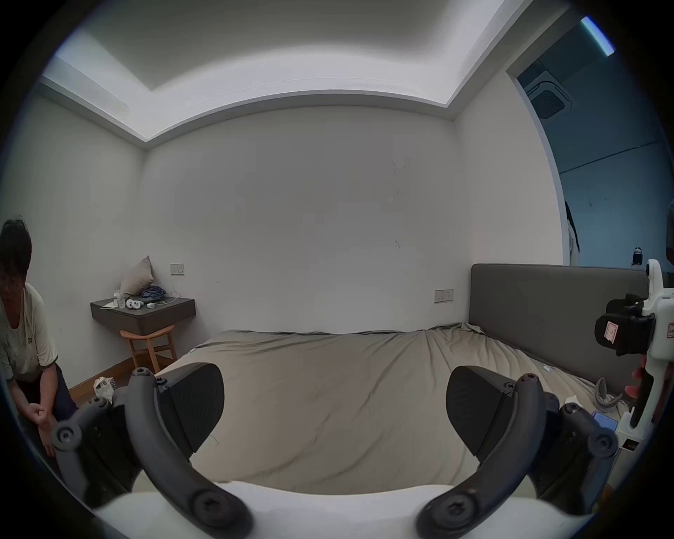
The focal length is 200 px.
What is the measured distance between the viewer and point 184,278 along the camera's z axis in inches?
54.45

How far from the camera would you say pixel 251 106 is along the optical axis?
1.223 m

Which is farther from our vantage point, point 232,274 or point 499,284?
point 232,274

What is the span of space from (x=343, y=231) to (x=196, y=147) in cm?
162.4

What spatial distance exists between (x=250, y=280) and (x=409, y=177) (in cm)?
143.6

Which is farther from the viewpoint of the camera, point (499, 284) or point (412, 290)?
point (412, 290)

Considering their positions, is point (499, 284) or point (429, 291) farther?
point (429, 291)

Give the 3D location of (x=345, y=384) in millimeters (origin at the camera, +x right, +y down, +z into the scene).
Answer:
(36, 495, 774)

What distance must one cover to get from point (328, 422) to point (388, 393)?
27.9 cm

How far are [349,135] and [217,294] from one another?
164.7 centimetres

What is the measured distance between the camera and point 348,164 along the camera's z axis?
1.366 meters

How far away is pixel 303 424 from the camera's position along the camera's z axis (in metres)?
0.528

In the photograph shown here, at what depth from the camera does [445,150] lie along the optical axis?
1.364 m

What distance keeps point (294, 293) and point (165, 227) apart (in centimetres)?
137.8

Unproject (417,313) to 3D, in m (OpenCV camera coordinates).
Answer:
(0.611, 0.326, 1.422)

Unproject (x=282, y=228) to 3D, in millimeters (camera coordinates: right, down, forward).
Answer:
(-394, -303, 1383)

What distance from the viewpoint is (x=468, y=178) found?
136.4 centimetres

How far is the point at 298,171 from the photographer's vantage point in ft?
4.476

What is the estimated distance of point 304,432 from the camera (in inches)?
19.30

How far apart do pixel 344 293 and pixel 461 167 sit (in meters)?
1.480

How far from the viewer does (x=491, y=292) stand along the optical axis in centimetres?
111.6
